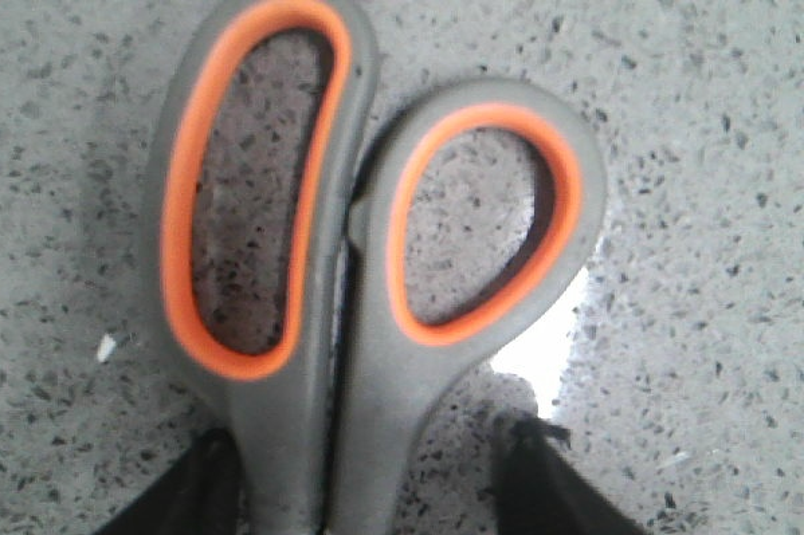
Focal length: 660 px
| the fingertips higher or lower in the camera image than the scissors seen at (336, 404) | lower |
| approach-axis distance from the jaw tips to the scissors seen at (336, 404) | 0.5 centimeters |
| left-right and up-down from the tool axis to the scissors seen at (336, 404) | 0.6 centimeters to the left, then 1.3 centimeters up |
